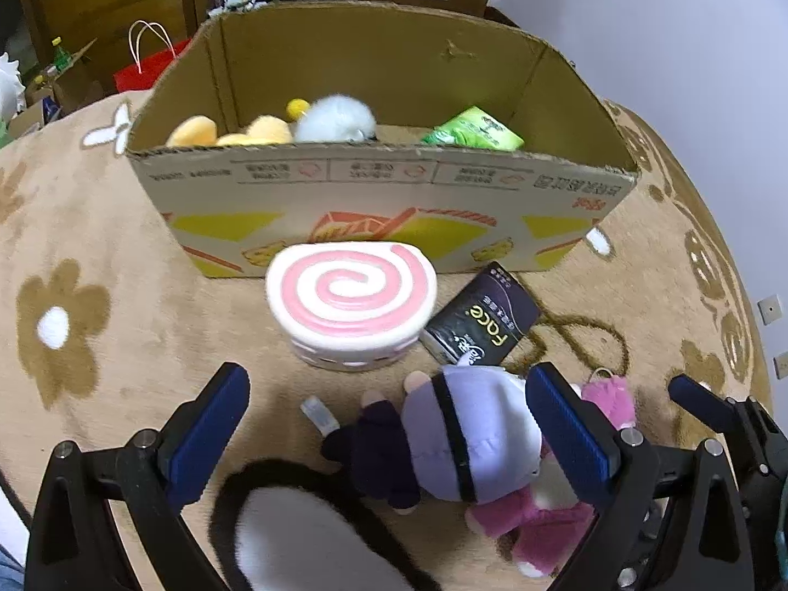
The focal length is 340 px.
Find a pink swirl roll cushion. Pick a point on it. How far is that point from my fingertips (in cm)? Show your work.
Where the fingertips would meet: at (388, 358), depth ≈ 13.1 cm
Pink swirl roll cushion: at (351, 300), depth ≈ 14.5 cm
Ahead = object depth - fingertip depth = 14.5 - 13.1 = 1.4 cm
Right of the fingertips ≈ -1.6 cm
Down from the fingertips ≈ -2.1 cm
Straight-line distance = √(ahead² + right² + down²) = √(1.4² + (-1.6)² + (-2.1)²) = 3.0 cm
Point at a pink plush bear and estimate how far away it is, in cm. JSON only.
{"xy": [546, 514], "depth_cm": 12.5}
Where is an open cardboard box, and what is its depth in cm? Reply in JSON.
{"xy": [382, 185], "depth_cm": 13.0}
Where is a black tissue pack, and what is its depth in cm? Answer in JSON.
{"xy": [480, 320], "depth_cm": 18.0}
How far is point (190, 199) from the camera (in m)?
0.121
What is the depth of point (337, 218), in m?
0.147
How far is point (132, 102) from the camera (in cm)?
25.9
